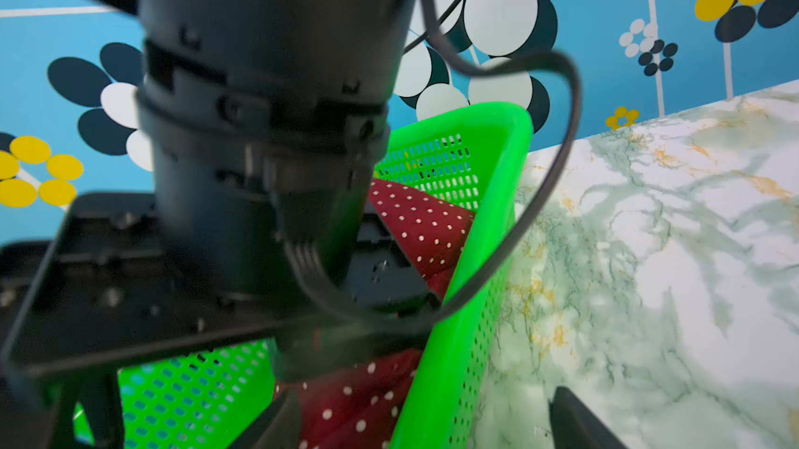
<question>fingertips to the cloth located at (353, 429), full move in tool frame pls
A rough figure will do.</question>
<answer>3 cm left / 5 cm down / 2 cm forward</answer>
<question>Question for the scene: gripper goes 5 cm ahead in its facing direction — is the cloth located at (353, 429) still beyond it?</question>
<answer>no</answer>
